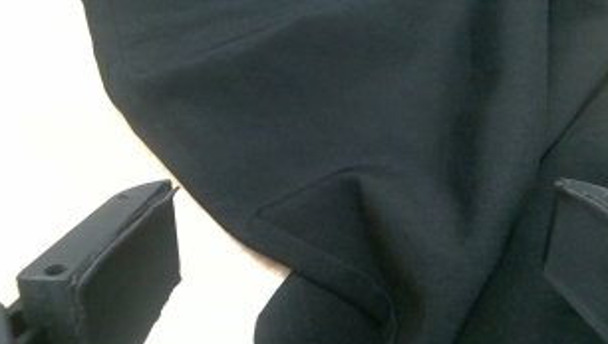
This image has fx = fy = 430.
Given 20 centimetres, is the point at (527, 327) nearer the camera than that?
Yes
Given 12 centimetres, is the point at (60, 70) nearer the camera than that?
No
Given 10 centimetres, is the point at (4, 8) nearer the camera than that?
No
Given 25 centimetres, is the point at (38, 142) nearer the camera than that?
Yes
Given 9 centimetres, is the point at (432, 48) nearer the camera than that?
No
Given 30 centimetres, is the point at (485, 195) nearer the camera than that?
Yes
